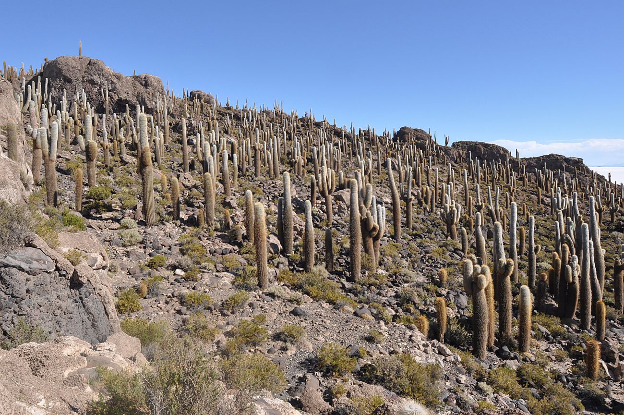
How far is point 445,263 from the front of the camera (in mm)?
15789

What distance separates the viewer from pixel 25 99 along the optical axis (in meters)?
26.7

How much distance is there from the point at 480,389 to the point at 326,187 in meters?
12.0

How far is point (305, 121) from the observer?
1754 inches

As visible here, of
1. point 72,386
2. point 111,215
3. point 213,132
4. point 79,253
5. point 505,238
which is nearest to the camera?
point 72,386

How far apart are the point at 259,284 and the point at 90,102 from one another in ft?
93.9

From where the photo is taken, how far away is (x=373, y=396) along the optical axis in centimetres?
631

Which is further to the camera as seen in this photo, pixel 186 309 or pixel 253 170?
pixel 253 170

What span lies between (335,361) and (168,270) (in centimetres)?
608

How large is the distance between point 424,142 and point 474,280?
130 ft

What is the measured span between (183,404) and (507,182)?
40.6 meters

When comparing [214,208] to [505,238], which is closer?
[214,208]

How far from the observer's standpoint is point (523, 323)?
9.90 m

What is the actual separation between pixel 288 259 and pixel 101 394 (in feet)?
29.8

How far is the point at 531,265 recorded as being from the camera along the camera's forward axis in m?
14.9

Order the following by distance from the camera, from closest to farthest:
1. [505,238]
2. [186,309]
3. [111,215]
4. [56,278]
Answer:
[56,278] → [186,309] → [111,215] → [505,238]

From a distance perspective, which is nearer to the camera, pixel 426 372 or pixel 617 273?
pixel 426 372

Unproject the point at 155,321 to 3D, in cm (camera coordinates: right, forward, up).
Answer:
(-367, 797, -266)

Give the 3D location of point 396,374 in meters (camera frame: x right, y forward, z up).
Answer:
(1.78, 7.14, -3.50)

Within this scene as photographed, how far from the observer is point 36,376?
13.7ft

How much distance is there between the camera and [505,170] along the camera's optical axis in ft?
125

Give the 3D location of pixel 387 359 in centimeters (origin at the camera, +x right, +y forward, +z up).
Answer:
(168, 755, -336)

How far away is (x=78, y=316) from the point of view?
18.9 feet
